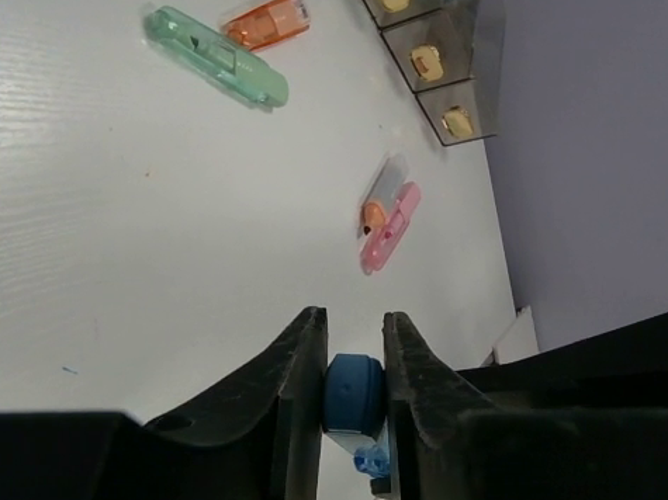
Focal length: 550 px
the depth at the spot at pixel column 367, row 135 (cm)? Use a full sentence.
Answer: Along the camera's viewing axis, the spot at pixel column 367, row 135 is 47.0 cm out.
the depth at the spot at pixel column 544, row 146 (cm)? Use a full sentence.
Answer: Along the camera's viewing axis, the spot at pixel column 544, row 146 is 75.8 cm out.
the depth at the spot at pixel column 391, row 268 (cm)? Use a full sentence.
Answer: Along the camera's viewing axis, the spot at pixel column 391, row 268 is 47.6 cm out.
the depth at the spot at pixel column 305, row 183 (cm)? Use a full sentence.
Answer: Along the camera's viewing axis, the spot at pixel column 305, row 183 is 38.6 cm out.
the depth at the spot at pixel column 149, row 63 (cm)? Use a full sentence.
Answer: Along the camera's viewing axis, the spot at pixel column 149, row 63 is 28.7 cm out.
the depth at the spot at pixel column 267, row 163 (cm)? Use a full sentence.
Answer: Along the camera's viewing axis, the spot at pixel column 267, row 163 is 35.5 cm out.
